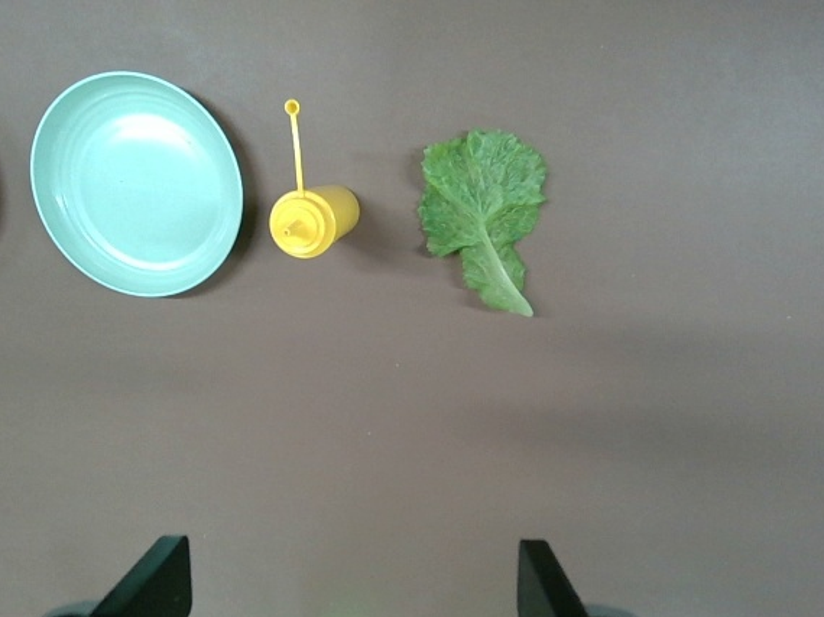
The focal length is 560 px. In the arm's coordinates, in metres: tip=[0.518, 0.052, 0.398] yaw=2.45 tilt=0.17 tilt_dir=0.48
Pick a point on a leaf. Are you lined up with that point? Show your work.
Leaf: pixel (485, 177)
Going straight down, the gripper lands at: (409, 299)
Offset right in the image ≈ 0.069 m
Offset up in the image ≈ 0.114 m
Image right, in the arm's axes = (cos(yaw), sin(yaw)) = (cos(2.45), sin(2.45)) = (-0.770, 0.638)
Image up, in the arm's axes = (-sin(yaw), cos(yaw)) = (-0.638, -0.770)
Move = offset right × image right + offset up × image up = 0.069 × (-0.770, 0.638) + 0.114 × (-0.638, -0.770) = (-0.126, -0.044) m
Goal = tip + move = (0.518, 0.052) + (-0.126, -0.044) = (0.392, 0.008) m
Distance to move = √((-0.126)² + (-0.044)²) = 0.133 m
Lined up (within 0.02 m)? 0.133 ≥ 0.02, so no
